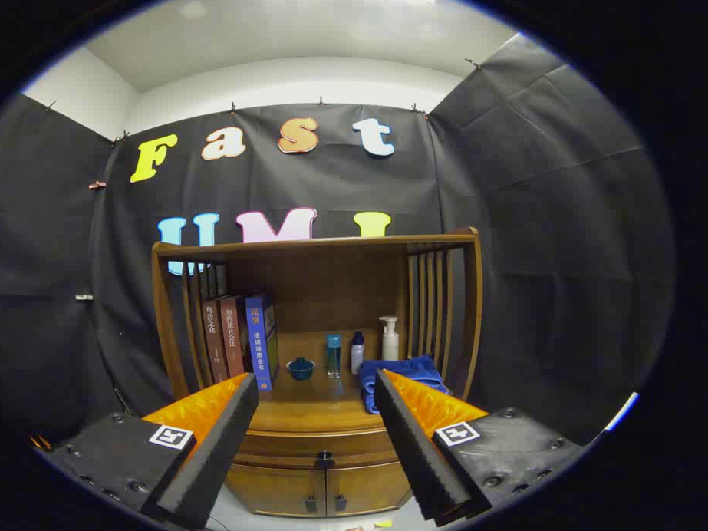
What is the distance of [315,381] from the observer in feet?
1.941

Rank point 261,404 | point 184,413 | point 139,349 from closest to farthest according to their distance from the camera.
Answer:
point 184,413 → point 261,404 → point 139,349

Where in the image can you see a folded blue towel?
(406,369)

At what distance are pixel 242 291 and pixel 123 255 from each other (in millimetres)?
775

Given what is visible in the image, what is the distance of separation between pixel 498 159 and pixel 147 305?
1708 millimetres

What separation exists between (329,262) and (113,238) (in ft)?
3.606

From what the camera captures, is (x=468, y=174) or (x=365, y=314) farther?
(x=468, y=174)

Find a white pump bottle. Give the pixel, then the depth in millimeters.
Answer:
(389,339), 639 millimeters

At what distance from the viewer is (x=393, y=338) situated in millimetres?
638

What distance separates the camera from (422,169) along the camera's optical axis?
1.091 m

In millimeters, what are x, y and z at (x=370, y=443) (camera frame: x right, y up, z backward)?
(50, -383, -361)

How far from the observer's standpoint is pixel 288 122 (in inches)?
38.74

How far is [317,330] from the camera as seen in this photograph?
70.4 centimetres

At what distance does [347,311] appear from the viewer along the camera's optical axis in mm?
718

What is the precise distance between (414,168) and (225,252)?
3.321 feet

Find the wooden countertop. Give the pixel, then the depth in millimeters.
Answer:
[309, 406], 464 millimeters

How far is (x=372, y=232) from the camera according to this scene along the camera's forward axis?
1023 mm

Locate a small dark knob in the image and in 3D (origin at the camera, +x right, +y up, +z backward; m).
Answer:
(324, 456), at (-0.037, -0.419, -0.343)

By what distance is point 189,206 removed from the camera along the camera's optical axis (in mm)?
892

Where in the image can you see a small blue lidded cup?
(301, 367)

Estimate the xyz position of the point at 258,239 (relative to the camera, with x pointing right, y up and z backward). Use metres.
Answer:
(-0.372, 0.123, -0.938)

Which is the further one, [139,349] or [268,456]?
[139,349]
